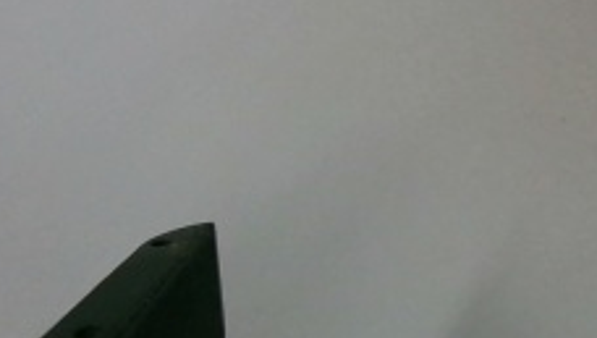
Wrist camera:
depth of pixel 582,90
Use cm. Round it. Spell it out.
Twenty centimetres

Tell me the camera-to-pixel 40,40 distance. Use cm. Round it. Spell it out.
Thirty centimetres

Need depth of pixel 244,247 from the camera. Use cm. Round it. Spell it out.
Twenty centimetres

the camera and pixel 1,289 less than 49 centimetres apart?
Yes

